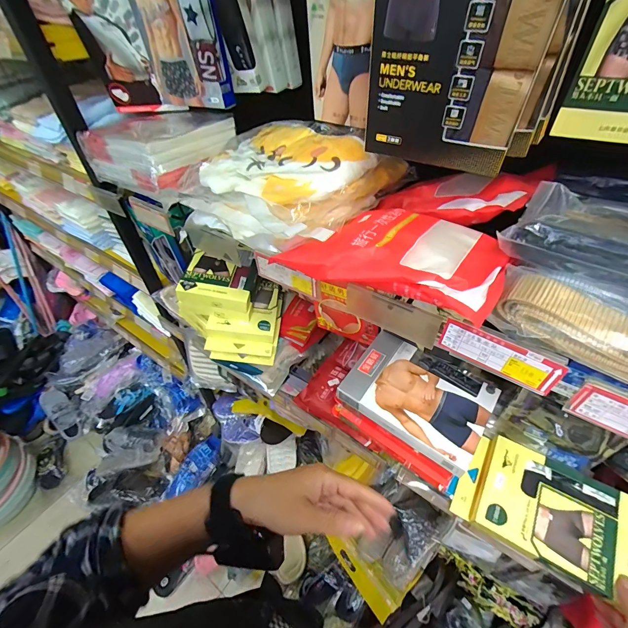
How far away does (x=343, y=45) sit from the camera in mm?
382

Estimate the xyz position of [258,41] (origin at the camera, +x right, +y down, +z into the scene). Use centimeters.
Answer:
(-8.6, -42.6, 51.2)

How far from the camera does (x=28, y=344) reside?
1588 millimetres

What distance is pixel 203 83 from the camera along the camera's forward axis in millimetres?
495

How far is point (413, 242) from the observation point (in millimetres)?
330

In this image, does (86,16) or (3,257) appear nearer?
(86,16)

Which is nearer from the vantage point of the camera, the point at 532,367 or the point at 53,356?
the point at 532,367

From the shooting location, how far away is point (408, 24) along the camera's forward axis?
257 mm

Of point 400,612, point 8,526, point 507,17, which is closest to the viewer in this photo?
point 507,17

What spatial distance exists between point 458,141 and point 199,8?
0.399 m

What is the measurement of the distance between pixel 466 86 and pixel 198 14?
0.387 meters

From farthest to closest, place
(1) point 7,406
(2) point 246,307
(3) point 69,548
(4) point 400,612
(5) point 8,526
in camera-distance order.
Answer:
(1) point 7,406, (5) point 8,526, (4) point 400,612, (2) point 246,307, (3) point 69,548

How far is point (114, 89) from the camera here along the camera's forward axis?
581 millimetres

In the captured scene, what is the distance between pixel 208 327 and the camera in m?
0.636

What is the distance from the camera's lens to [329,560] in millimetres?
901

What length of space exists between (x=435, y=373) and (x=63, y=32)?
83.1 centimetres

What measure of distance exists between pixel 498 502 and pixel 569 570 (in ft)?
0.313

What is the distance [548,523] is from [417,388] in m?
0.232

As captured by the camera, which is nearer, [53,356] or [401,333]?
[401,333]

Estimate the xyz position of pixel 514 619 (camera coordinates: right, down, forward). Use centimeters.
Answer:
(44.3, 67.6, 72.3)

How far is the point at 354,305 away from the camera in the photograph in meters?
0.554

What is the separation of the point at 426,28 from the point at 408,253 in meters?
0.174

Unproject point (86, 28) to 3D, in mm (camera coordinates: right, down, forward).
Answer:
(-367, -461, 529)
